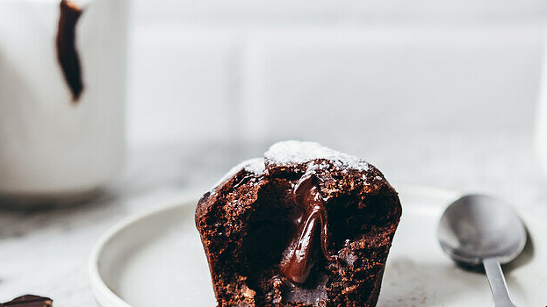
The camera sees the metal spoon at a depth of 56 cm.
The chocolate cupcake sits 52 cm from the camera.
